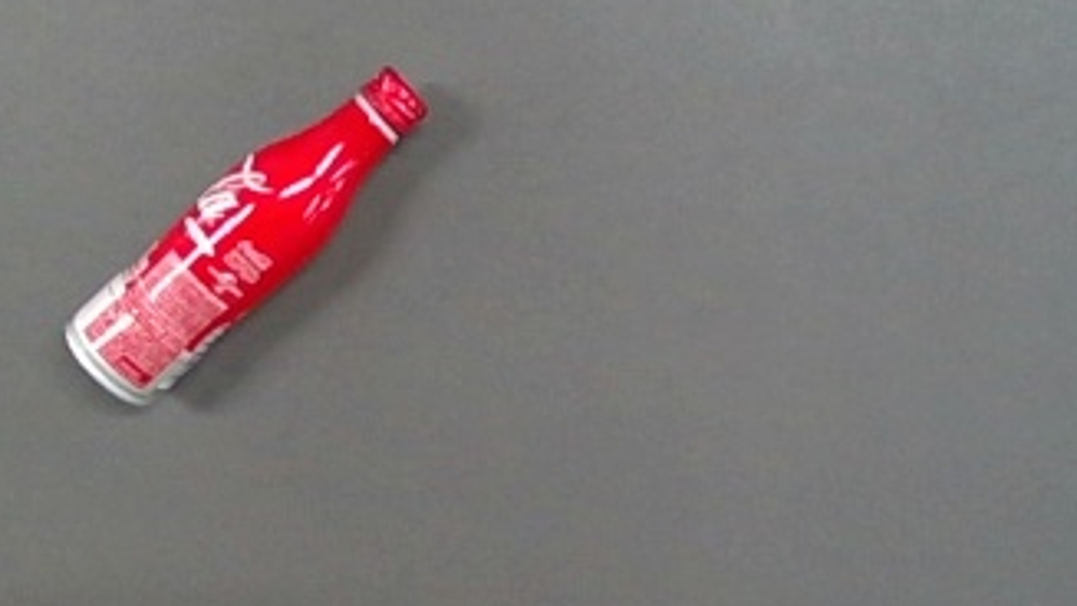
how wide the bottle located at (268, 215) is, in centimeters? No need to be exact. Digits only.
5
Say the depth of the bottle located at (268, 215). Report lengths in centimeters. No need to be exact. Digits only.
55
